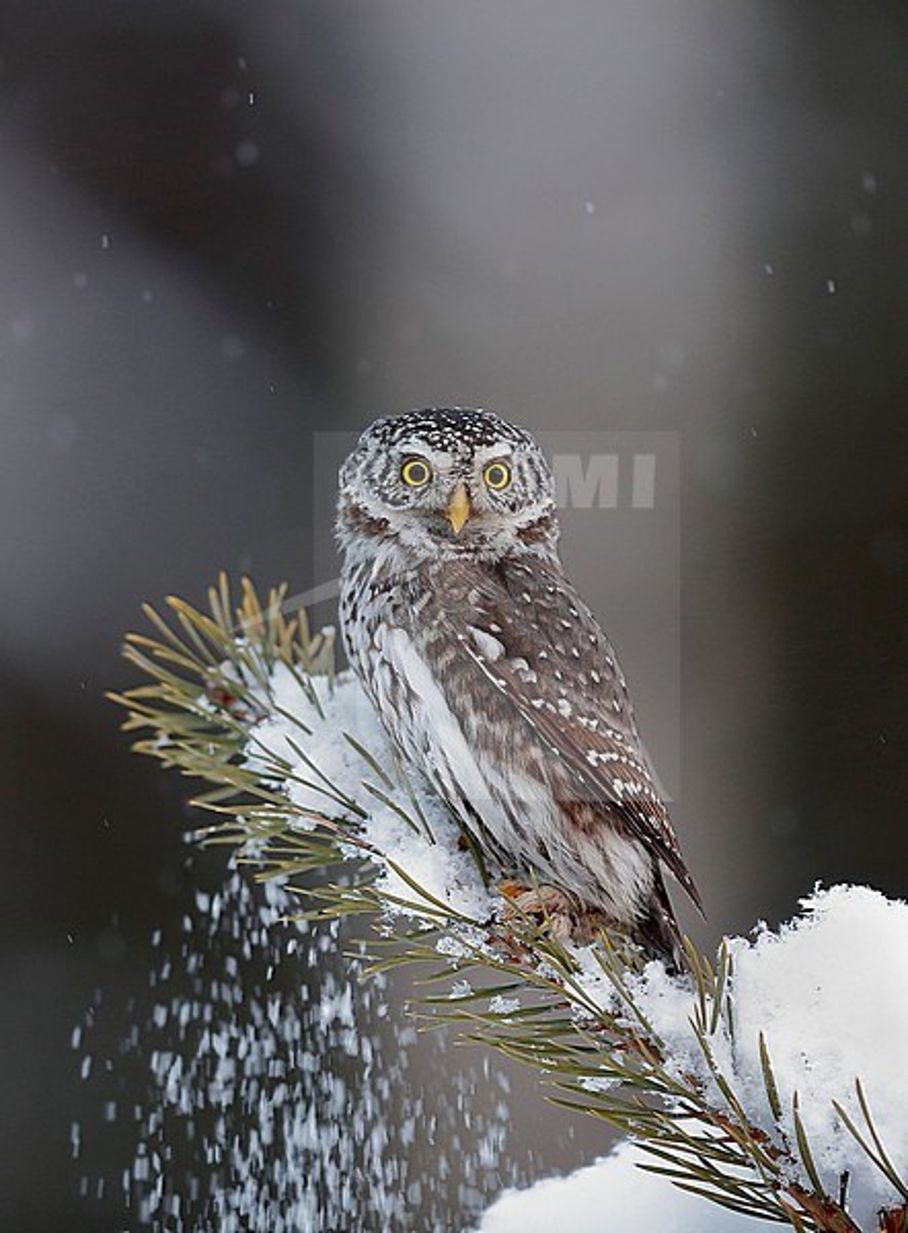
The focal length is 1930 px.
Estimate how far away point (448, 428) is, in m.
0.536
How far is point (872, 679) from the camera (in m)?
0.696
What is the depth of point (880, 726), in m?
0.693
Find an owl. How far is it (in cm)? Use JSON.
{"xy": [502, 673], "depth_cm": 51.0}
